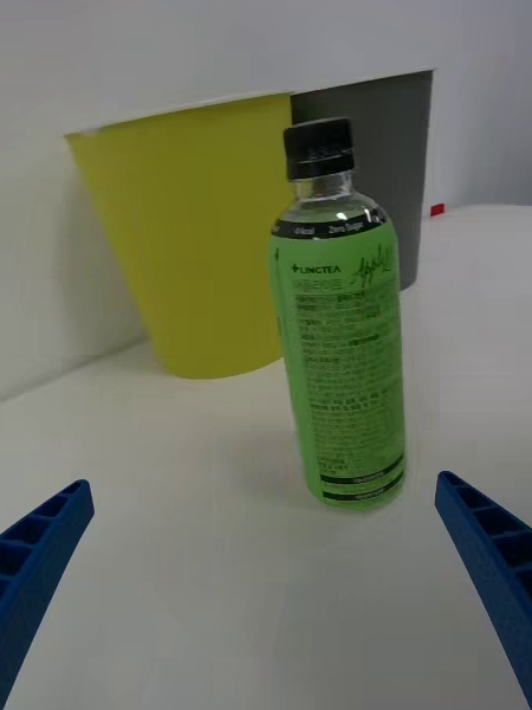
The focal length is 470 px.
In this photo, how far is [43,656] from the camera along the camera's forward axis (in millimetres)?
223

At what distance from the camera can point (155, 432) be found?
15.01 inches

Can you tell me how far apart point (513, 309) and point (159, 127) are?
0.368 m

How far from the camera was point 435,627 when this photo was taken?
20.2cm

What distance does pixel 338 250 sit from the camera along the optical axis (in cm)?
19.8

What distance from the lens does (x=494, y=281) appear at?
1.760 feet

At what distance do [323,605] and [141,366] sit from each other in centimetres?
33.7

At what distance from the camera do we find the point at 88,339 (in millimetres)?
517

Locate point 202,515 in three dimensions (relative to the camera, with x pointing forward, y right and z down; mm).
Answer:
(287, -39, 99)

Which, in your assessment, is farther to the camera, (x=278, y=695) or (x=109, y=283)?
(x=109, y=283)

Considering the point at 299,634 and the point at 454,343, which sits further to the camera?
the point at 454,343

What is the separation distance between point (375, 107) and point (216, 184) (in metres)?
0.196

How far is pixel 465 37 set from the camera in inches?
29.11

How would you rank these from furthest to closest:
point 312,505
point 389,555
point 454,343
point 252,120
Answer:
point 454,343 > point 252,120 > point 312,505 > point 389,555

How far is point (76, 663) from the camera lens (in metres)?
0.217

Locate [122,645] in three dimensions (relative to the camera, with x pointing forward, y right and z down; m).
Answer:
(0.221, -0.069, 0.140)

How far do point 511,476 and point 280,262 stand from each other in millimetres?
185

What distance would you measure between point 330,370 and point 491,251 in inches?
19.97

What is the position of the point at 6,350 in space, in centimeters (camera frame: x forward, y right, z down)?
(47.1, -26.4, -0.4)

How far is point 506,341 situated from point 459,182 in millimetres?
549

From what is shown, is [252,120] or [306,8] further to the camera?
[306,8]

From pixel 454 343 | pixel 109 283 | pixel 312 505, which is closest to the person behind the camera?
pixel 312 505

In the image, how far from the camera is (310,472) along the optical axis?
0.897 feet
